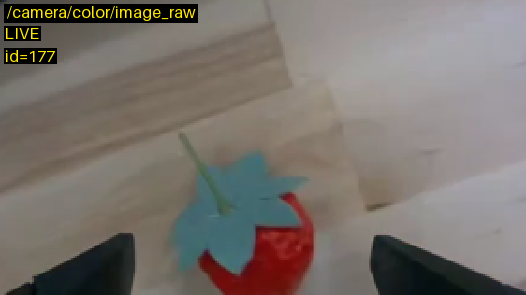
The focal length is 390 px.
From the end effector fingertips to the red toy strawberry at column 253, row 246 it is 2.2 centimetres.
